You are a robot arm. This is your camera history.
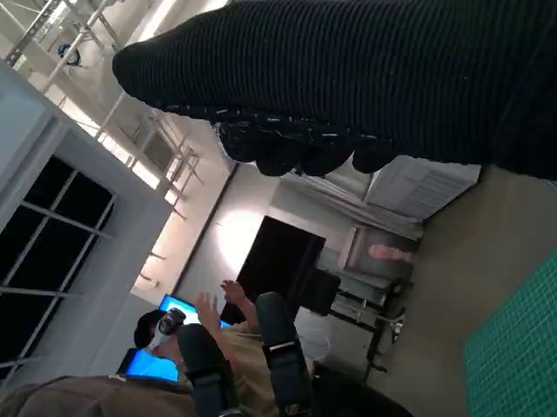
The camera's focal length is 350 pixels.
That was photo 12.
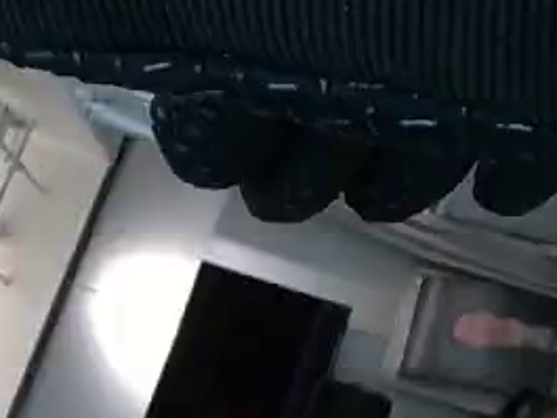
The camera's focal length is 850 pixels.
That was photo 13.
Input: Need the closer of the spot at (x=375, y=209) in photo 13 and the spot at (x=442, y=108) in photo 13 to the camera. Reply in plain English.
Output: That would be the spot at (x=442, y=108) in photo 13.
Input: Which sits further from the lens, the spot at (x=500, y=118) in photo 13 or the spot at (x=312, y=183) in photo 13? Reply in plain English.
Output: The spot at (x=312, y=183) in photo 13 is the farther one.
